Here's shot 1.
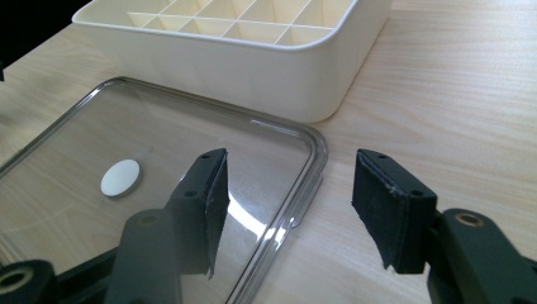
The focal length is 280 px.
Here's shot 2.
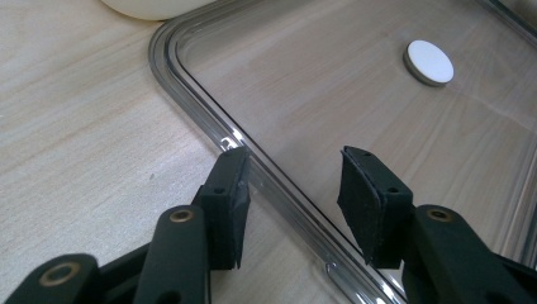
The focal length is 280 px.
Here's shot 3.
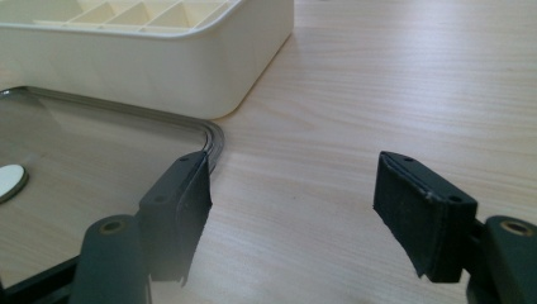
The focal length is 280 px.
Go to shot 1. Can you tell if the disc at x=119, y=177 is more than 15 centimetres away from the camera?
yes
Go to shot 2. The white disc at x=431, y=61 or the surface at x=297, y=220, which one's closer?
The closer one is the surface at x=297, y=220.
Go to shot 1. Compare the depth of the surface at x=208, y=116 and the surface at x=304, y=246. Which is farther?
Probably the surface at x=208, y=116.
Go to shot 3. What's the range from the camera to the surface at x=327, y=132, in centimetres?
It's 20.3 centimetres away.
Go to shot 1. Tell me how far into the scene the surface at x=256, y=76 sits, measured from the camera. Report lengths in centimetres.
About 19.9 centimetres.
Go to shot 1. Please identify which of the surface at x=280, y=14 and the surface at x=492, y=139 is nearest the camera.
The surface at x=492, y=139, I think.
